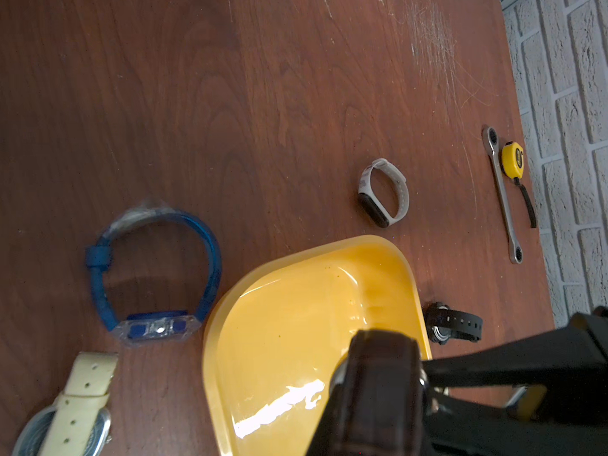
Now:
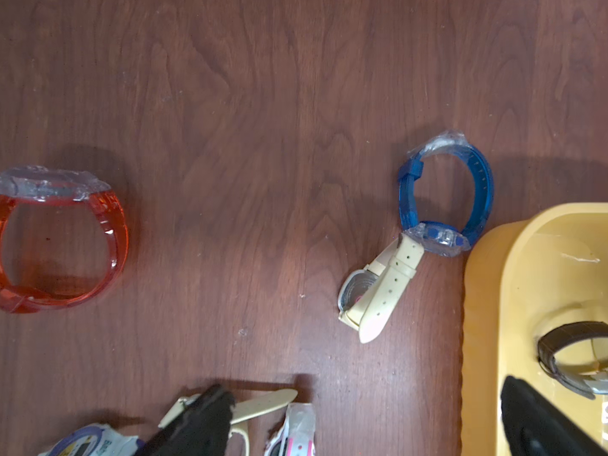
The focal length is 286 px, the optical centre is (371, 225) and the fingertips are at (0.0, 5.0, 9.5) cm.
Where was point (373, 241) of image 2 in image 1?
[67, 358]
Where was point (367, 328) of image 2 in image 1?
out of view
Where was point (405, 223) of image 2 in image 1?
[104, 324]
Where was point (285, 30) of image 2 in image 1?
out of view
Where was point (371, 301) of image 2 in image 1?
out of view
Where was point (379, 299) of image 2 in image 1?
out of view
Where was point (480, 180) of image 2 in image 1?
[207, 242]
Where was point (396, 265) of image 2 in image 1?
[66, 404]
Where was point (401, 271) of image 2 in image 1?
[80, 407]
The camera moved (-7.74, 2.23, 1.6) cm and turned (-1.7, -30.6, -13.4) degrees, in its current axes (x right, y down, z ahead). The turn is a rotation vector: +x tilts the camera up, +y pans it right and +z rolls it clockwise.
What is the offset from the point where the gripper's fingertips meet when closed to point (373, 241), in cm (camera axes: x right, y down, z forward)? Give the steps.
In image 1: (67, 358)
Lens distortion: small
Without the rotation = (67, 358) rotated by (1.7, 30.6, 13.4) degrees = (276, 273)
Shift in x = 276 − 373 = -97 px
Pixels from centre = 276 − 371 = -95 px
Depth = (focal length × move right − pixels from centre × move ahead) / shift = (286 × (-7.74) − (-95) × 1.6) / (-97) = (-2213.64 − (-152)) / (-97) = -2061.64 / (-97) = 21.3 cm
Right of the camera = (x − centre x) × depth / focal length = (373 − 371) × 21.3 / 286 = 0.1 cm
Down from the camera = (y − centre y) × depth / focal length = (241 − 225) × 21.3 / 286 = 1.2 cm
From the fingertips = (right, down, depth) − fingertips = (0.1, 1.2, 21.3) − (0.0, 5.0, 9.5) = (0.1, -3.8, 11.8) cm
Is that point where the fingertips would close? no
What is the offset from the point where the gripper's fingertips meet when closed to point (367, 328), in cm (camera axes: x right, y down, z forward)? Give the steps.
In image 1: out of view, so can't triangulate
Depth by eye ≈ 17.0 cm
Right of the camera ≈ -0.2 cm
Down from the camera ≈ 5.7 cm
From the fingertips = (right, down, depth) − fingertips = (-0.2, 5.7, 17.0) − (0.0, 5.0, 9.5) = (-0.2, 0.7, 7.5) cm
Is that point where the fingertips would close? no
